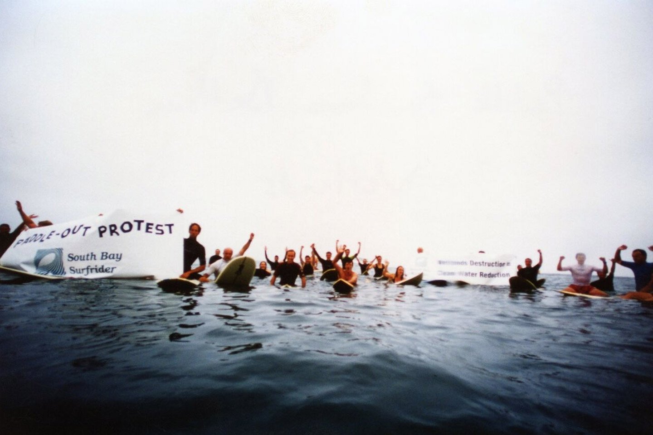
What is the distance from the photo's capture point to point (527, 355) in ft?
11.8

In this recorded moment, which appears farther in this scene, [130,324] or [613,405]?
[130,324]

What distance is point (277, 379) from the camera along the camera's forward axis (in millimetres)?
2539

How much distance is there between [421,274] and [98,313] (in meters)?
12.7

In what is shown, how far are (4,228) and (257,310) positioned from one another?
9452 mm

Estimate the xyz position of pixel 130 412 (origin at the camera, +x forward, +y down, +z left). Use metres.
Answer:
(1.95, 1.35, 1.36)

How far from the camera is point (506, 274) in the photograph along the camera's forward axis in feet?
49.3

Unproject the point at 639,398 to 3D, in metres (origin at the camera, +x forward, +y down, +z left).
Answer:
(2.52, 1.61, -2.80)

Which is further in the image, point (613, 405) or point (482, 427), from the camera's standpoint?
point (613, 405)

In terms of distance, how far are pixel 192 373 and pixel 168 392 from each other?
0.35m

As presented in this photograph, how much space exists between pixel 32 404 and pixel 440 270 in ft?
54.2

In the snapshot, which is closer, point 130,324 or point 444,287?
point 130,324

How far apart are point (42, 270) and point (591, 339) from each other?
41.0ft

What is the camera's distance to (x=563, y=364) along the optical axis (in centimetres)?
331

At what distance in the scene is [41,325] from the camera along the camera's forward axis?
3.73 meters

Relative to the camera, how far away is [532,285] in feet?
42.6

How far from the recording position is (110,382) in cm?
236

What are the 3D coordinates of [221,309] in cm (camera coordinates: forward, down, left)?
(544, 178, 202)

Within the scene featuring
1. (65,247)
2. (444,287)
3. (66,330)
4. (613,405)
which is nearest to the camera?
(613,405)

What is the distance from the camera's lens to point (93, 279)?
7.78 meters

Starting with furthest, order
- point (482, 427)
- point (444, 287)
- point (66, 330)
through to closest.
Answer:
point (444, 287) → point (66, 330) → point (482, 427)

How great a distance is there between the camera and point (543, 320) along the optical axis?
5945 millimetres

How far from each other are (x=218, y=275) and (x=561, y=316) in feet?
31.0
